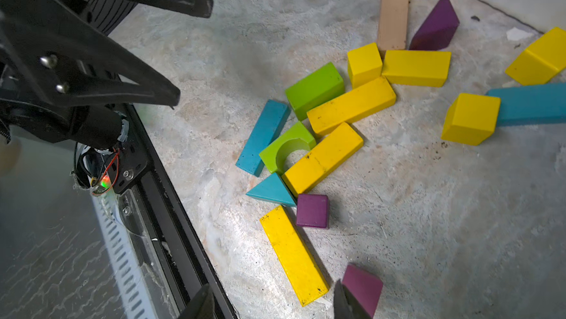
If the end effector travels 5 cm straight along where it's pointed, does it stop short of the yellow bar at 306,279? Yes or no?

yes

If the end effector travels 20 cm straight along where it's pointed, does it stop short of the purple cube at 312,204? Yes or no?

no

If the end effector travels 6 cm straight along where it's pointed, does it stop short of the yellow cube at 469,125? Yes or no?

yes

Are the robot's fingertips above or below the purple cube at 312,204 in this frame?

below

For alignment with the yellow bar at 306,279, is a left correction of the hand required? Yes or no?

no

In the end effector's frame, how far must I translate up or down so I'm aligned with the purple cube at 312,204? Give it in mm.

34 mm down

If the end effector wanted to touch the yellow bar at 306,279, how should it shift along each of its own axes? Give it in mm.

37 mm to the right, 94 mm down, 85 mm forward

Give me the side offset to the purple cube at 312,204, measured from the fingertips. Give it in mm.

43 mm to the right

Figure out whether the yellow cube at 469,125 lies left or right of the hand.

right

